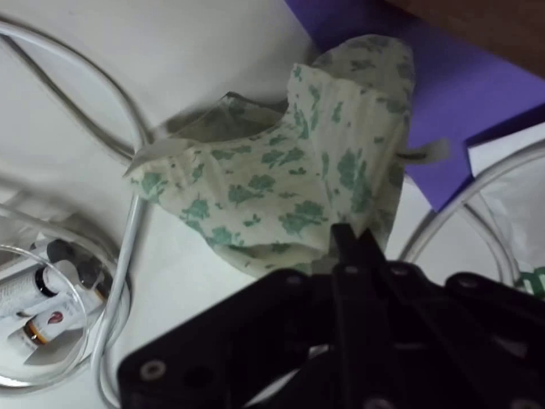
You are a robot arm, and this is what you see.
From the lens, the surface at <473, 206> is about 32 centimeters away.
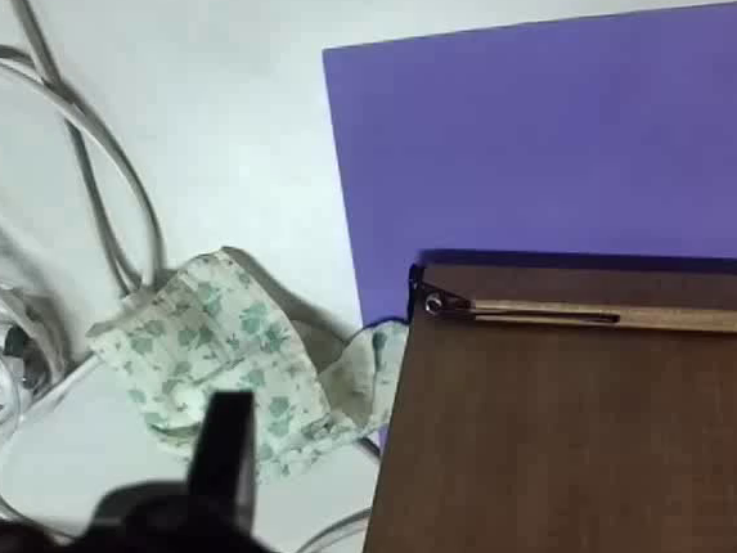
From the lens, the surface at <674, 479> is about 48 centimeters away.
